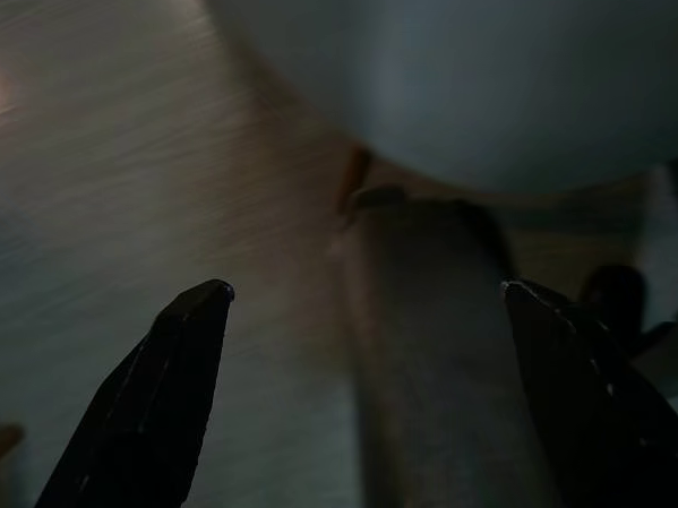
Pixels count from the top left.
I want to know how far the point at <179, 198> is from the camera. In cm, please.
Approximately 50.2 cm
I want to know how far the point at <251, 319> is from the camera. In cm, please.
Approximately 49.8 cm
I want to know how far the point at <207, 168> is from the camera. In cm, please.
Approximately 50.3 cm
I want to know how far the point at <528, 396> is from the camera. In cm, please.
Approximately 10.0 cm
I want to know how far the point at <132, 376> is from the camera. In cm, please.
Approximately 7.3 cm
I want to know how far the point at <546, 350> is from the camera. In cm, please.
Approximately 9.1 cm
